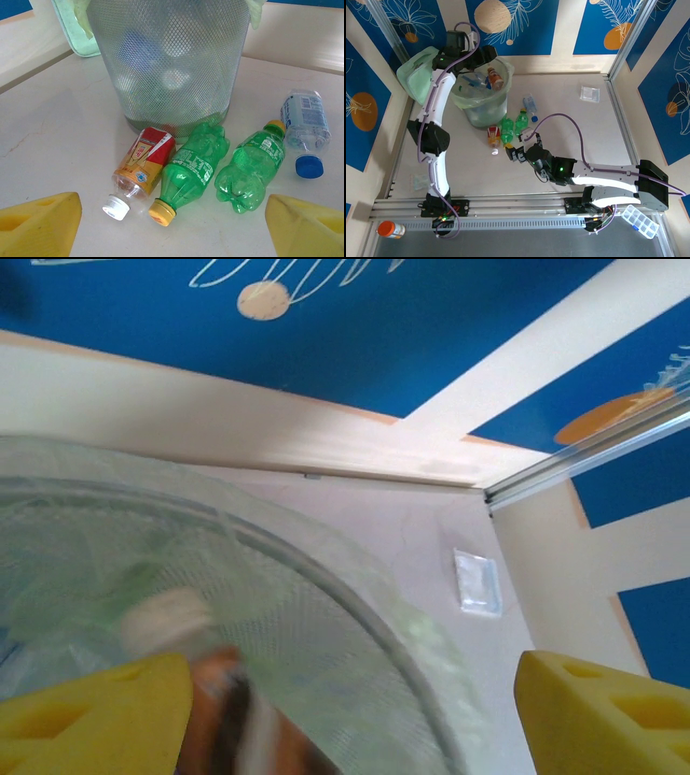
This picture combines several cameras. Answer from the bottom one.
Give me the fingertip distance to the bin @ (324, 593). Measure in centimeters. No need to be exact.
6cm
